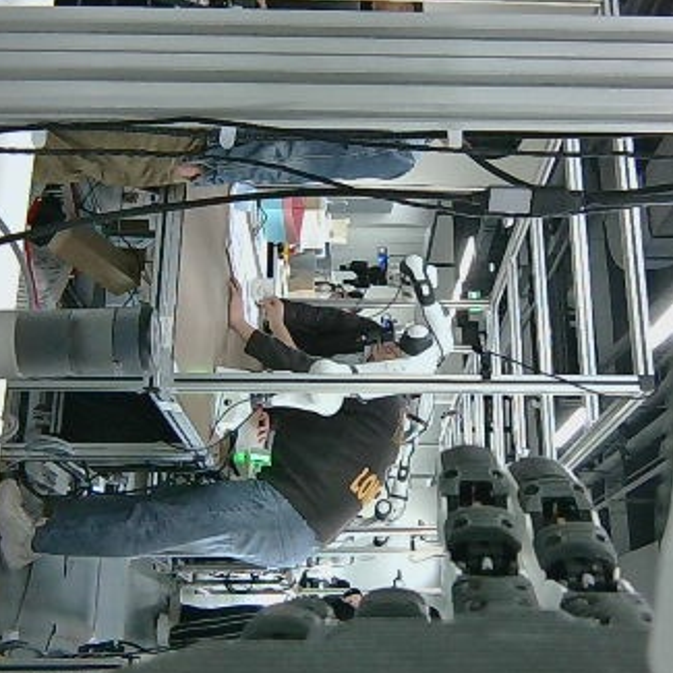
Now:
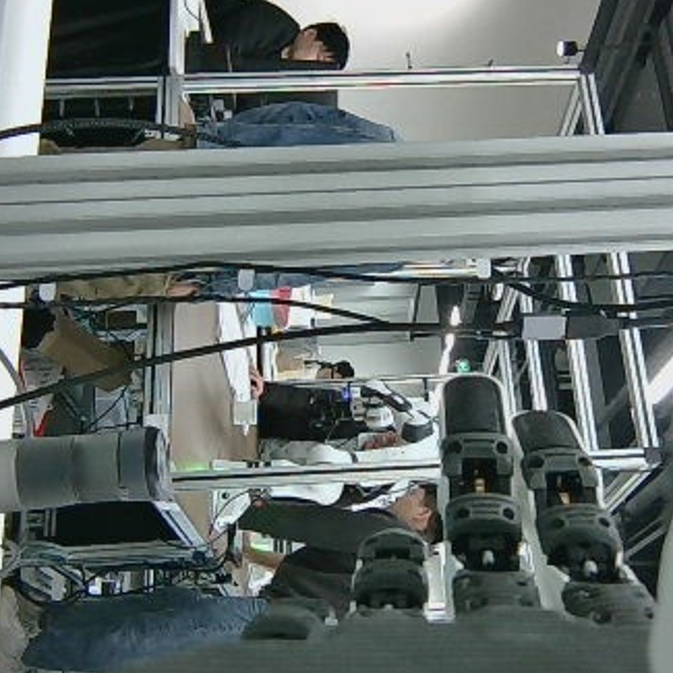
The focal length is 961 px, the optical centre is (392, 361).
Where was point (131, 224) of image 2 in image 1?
[120, 75]
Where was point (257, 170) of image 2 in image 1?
[244, 31]
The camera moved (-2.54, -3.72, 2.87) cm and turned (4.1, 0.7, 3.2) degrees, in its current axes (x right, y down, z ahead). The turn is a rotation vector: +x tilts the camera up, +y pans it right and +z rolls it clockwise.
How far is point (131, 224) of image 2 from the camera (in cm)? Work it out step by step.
Same point in image 1: (120, 75)
Lens distortion: small
With the camera's turn undone = (120, 75) rotated by (-4.1, -0.7, -3.2) degrees = (99, 163)
Parallax in y = 163 − 224 = -61 px
Pixels from centre = 163 − 361 = -198 px
Depth = (focal length × move down − pixels from centre × move ahead) / parallax = (961 × (-3.72) − (-198) × 2.87) / (-61) = (-3574.92 − (-568.26)) / (-61) = -3006.66 / (-61) = 49.3 cm
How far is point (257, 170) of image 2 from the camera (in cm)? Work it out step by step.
Same point in image 1: (244, 31)
Lens distortion: small
With the camera's turn undone = (244, 31) rotated by (-4.1, -0.7, -3.2) degrees = (219, 114)
Parallax in y = 114 − 170 = -56 px
Pixels from centre = 114 − 361 = -247 px
Depth = (focal length × move down − pixels from centre × move ahead) / parallax = (961 × (-3.72) − (-247) × 2.87) / (-56) = (-3574.92 − (-708.89)) / (-56) = -2866.03 / (-56) = 51.2 cm
